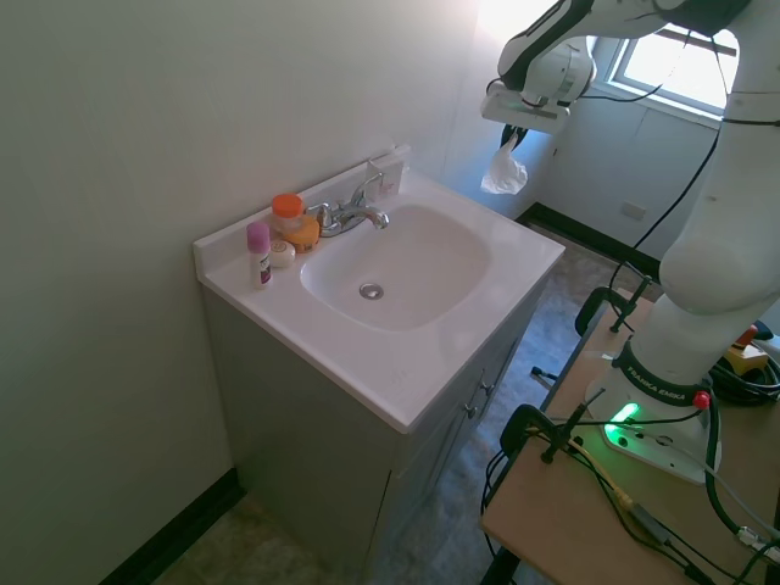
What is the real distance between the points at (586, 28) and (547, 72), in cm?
13.8
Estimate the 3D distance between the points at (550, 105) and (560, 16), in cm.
29.8
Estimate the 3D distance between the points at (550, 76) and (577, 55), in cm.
6.1
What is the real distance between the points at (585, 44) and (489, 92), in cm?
21.4
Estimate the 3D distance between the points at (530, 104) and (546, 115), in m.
0.06
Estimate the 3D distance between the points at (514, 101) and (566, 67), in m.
0.18
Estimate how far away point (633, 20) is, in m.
0.69
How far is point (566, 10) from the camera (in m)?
0.75
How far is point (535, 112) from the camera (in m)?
1.07
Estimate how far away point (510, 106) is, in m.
1.06
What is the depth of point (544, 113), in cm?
107.7
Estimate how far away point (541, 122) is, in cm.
109.1
